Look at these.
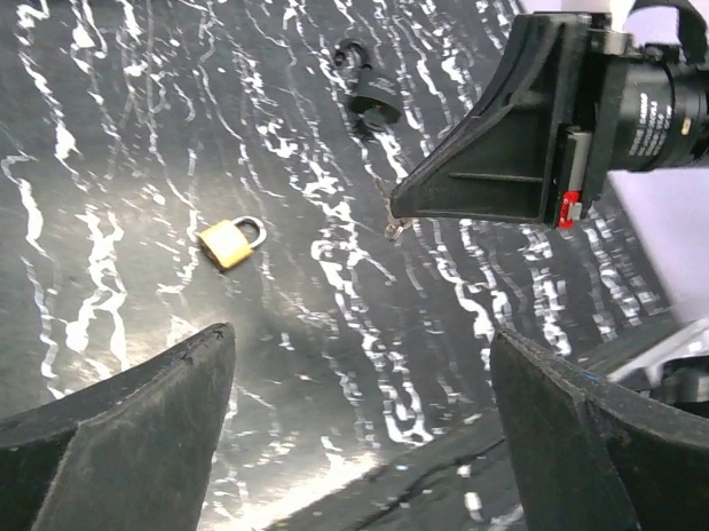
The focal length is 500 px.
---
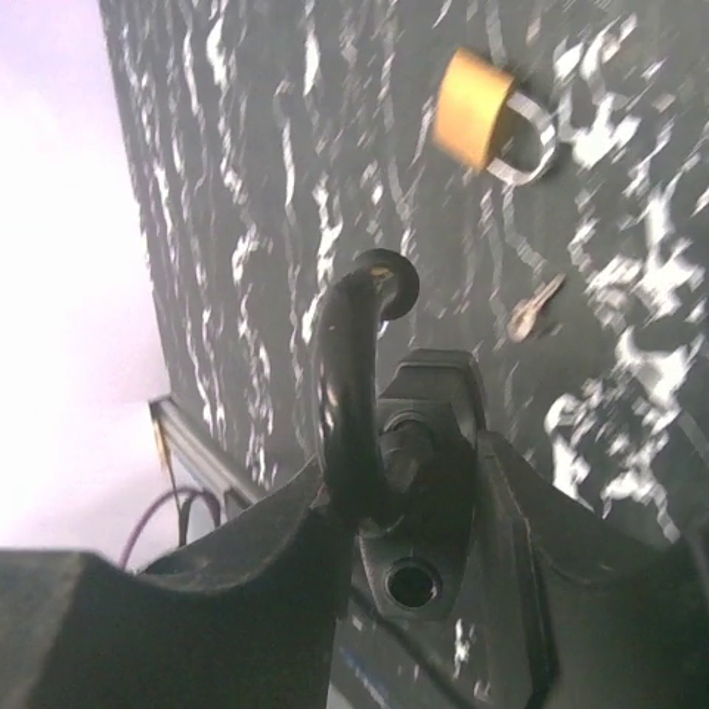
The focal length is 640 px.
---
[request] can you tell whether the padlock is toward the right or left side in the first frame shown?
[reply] left
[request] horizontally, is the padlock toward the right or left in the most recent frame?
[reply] right
